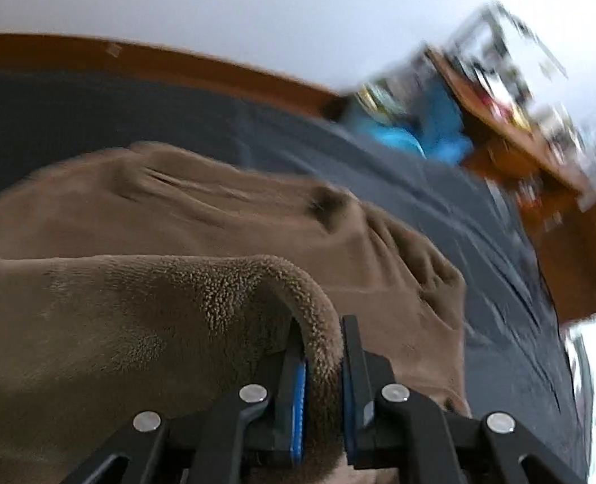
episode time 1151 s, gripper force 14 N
Judging by depth only, is the point at (202, 3) nearer to the viewer than the point at (441, 136)? Yes
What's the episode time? The episode time is 1151 s.
Please tell me the depth of the cluttered wooden desk at (507, 128) as seen from the camera. Tell me briefly. Roughly 140cm from the viewpoint.
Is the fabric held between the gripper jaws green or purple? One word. Brown
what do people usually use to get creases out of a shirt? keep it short An iron or a steamer
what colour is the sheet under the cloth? The sheet is dark grey, close to black.
depth of the point at (406, 112)
Tell me briefly. Approximately 160cm.
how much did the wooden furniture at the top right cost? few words Can't tell from the photo
For my depth test, please say which of the point at (313, 326) and the point at (327, 205) is the farther object. Tell me briefly. My answer is the point at (327, 205).
